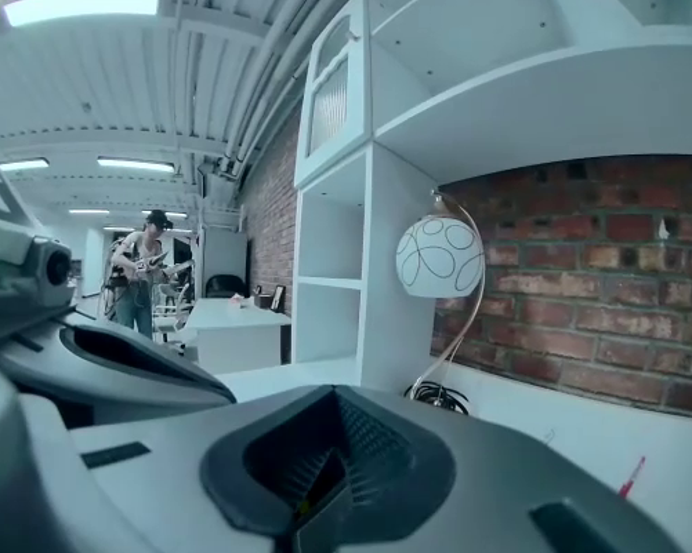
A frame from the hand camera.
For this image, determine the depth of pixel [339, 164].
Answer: 0.40 m
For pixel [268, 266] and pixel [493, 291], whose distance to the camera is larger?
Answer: pixel [268, 266]
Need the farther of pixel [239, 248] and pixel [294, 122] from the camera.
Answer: pixel [239, 248]
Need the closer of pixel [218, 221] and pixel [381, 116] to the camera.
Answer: pixel [381, 116]
